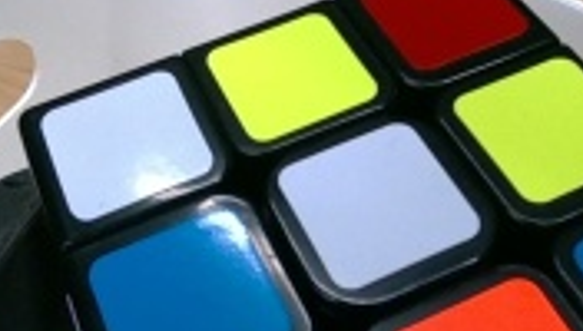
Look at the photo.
How far away from the viewer does the spot at pixel <419, 127> sit? Answer: 8.2 centimetres
How far away from the viewer does the spot at pixel <61, 81> sit? Answer: 22.0 centimetres
How far away from the viewer does the spot at pixel <180, 213> sit? Answer: 7.7 centimetres
